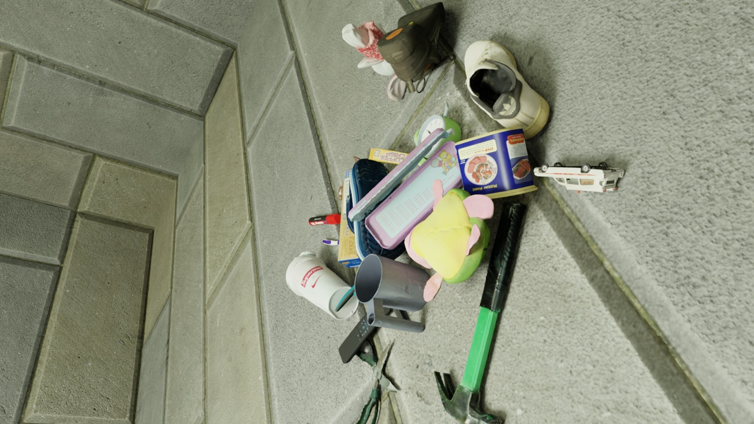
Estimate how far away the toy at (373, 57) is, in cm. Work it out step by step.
Edge pixels: (353, 25), (393, 101)
True size across the line of sight ≈ 17.5 cm
Size in the image = √((393 - 353)² + (101 - 25)²) = 86 px
Focal length ≈ 540 px
Distance from the camera = focal length · true size / size in the image = 540 · 17.5 / 86 = 109.9 cm
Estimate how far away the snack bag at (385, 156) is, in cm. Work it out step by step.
Edge pixels: (369, 153), (404, 159)
True size across the line of sight ≈ 7.1 cm
Size in the image = √((404 - 369)² + (159 - 153)²) = 36 px
Distance from the camera = focal length · true size / size in the image = 540 · 7.1 / 36 = 106.5 cm
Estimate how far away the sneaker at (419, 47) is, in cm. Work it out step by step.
Edge pixels: (442, 2), (386, 61)
True size across the line of sight ≈ 15.8 cm
Size in the image = √((442 - 386)² + (61 - 2)²) = 81 px
Distance from the camera = focal length · true size / size in the image = 540 · 15.8 / 81 = 105.3 cm
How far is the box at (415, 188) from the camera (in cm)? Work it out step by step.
Edge pixels: (366, 228), (454, 142)
True size across the line of sight ≈ 20.2 cm
Size in the image = √((454 - 366)² + (228 - 142)²) = 123 px
Distance from the camera = focal length · true size / size in the image = 540 · 20.2 / 123 = 88.7 cm
